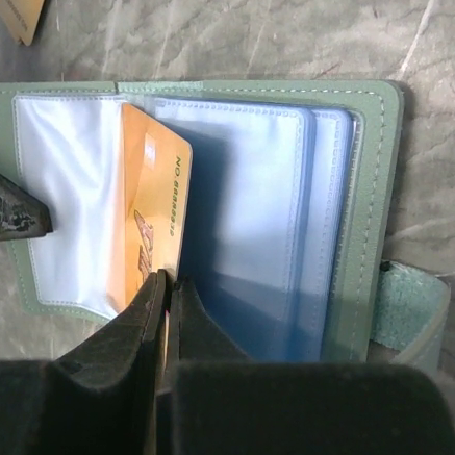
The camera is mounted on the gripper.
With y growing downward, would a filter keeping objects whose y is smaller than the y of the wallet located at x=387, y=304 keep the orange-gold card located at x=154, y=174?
Yes
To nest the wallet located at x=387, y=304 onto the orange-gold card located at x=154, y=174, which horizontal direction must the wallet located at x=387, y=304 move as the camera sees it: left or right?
Left
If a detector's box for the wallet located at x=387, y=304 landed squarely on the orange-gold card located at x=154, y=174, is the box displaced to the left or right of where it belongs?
Left
